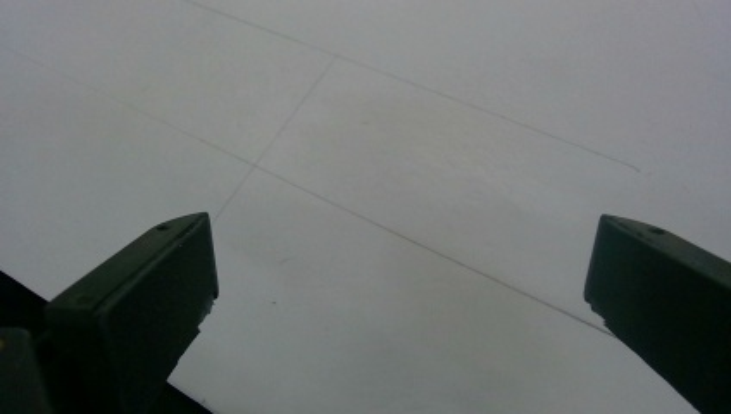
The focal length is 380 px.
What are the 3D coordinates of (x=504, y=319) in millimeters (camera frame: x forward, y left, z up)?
(172, -64, -52)

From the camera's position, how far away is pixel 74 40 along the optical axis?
255mm

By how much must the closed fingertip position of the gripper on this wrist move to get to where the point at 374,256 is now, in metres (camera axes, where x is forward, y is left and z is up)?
(0.074, 0.004, -0.018)

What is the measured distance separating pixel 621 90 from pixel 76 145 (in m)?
0.327

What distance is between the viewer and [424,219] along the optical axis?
0.194 metres

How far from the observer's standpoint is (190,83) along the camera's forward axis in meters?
0.236

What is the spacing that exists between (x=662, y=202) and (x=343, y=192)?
0.167 meters

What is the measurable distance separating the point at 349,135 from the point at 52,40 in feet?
0.725

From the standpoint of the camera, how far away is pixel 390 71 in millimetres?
235

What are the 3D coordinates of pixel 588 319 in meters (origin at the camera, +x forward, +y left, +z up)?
(0.171, -0.103, -0.052)

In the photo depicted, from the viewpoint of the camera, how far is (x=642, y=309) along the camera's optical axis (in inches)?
2.99

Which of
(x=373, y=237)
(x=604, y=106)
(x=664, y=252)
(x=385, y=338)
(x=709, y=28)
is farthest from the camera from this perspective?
(x=709, y=28)

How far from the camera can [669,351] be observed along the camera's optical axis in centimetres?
7.0

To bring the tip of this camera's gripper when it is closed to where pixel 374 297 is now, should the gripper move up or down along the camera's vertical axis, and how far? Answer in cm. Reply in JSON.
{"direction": "down", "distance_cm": 3.7}

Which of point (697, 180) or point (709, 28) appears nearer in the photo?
point (697, 180)

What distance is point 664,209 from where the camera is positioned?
7.58 inches

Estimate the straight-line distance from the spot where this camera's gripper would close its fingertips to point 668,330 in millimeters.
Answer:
66

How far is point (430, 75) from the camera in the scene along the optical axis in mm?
234

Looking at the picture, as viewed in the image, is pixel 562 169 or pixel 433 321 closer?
pixel 433 321

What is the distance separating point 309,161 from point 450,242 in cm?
8.9

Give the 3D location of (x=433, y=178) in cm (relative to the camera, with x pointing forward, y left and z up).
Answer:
(20.4, -3.7, 1.5)

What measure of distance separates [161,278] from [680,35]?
0.323 metres

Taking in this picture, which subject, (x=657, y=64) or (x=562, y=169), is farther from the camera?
(x=657, y=64)

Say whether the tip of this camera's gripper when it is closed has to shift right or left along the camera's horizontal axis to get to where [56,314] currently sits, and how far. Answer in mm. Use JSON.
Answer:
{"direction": "left", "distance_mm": 54}

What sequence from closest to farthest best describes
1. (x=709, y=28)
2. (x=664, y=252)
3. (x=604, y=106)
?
(x=664, y=252), (x=604, y=106), (x=709, y=28)

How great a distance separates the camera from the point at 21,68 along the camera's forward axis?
24.5 centimetres

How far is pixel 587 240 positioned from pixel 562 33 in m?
0.145
